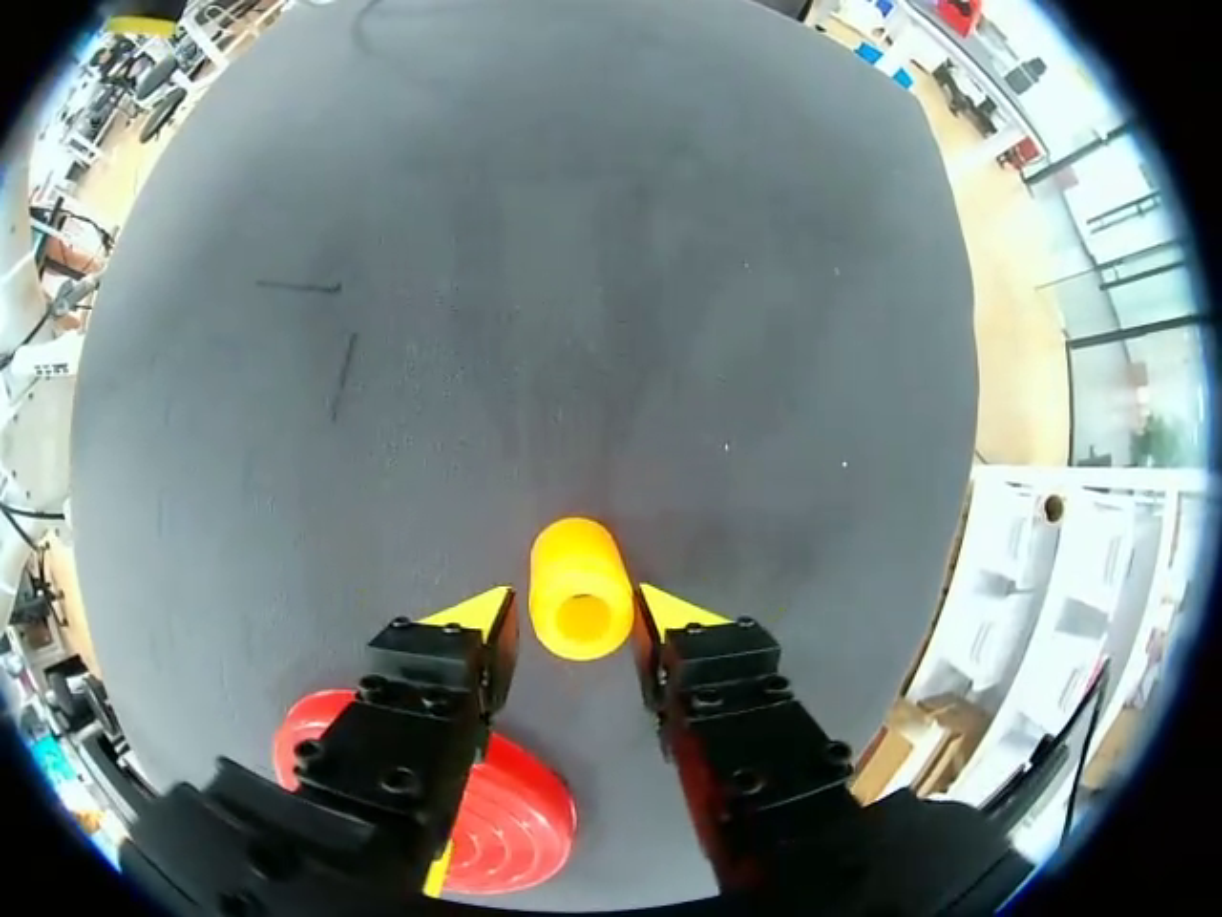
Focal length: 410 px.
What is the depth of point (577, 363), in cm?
14.3
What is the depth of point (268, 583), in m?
0.136
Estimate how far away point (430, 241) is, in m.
0.139
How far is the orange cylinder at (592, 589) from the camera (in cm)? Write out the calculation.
Real size ≈ 2.7 cm
Edges: (529, 589), (631, 589)
Size in pixels = 631 − 529 = 102 px
Depth = focal length × real size / size in pixels = 410 × 2.7 / 102 = 10.9 cm
